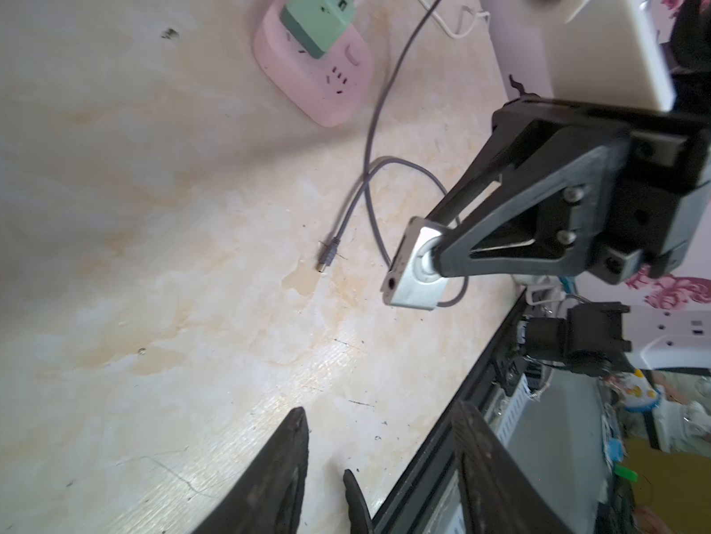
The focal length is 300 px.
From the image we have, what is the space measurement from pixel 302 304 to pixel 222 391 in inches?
3.21

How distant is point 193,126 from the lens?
0.221 m

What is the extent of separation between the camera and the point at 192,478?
0.670 ft

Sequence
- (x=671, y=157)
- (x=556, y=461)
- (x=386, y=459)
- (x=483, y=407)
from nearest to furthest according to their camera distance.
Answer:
(x=671, y=157) < (x=386, y=459) < (x=483, y=407) < (x=556, y=461)

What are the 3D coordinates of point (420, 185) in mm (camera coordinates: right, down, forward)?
(83, -97, 367)

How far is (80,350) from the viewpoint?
0.588 ft

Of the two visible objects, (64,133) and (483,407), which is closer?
(64,133)

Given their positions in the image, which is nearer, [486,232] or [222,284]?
[486,232]

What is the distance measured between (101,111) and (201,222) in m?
0.080

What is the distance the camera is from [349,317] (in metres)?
0.288

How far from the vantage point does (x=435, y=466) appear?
1.085ft

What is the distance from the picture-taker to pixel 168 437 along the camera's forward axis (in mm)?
199

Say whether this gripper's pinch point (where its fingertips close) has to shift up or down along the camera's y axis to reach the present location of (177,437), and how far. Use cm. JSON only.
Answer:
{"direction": "down", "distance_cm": 5.3}

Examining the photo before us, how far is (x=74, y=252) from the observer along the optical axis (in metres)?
0.181

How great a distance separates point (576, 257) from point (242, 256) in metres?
0.215

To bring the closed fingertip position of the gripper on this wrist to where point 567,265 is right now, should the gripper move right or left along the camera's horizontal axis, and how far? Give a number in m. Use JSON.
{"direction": "right", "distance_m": 0.095}

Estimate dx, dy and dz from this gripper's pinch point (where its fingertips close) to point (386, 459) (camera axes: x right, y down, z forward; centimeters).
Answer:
(2.4, 12.9, 20.1)

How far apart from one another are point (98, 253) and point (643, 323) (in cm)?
52.5

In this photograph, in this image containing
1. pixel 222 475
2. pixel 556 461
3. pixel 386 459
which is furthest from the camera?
pixel 556 461

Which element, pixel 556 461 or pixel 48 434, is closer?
pixel 48 434

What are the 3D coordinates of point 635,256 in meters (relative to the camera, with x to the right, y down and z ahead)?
(0.124, -0.004, 0.122)

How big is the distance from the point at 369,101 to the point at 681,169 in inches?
11.27

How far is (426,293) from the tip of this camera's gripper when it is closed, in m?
0.060

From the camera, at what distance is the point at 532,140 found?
0.137 m

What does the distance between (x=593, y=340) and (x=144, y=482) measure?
0.470 meters

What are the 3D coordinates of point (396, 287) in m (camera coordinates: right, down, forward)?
(0.019, 0.008, 0.132)

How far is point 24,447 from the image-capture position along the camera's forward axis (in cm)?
16.5
